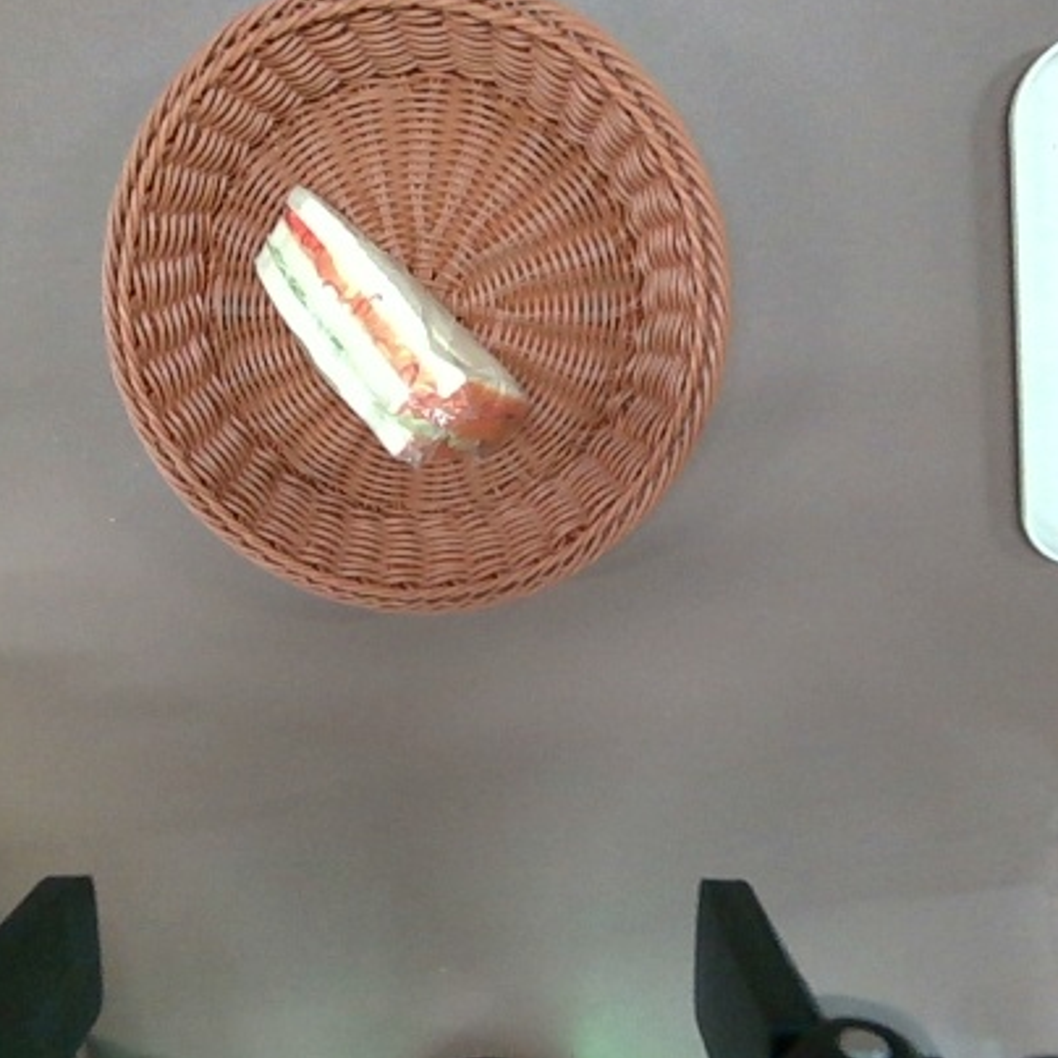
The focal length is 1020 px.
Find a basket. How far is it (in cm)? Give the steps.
Position in the image: (449, 108)
Endpoints: (190, 63), (644, 517)
Size in the image = sqrt((644 - 190)^2 + (517 - 63)^2) = 642 px
True size ≈ 29.1 cm
Distance = focal length * true size / size in the image = 1020 * 29.1 / 642 = 46.2 cm
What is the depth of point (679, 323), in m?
0.482
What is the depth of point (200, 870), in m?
0.640
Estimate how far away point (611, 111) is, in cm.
45.2
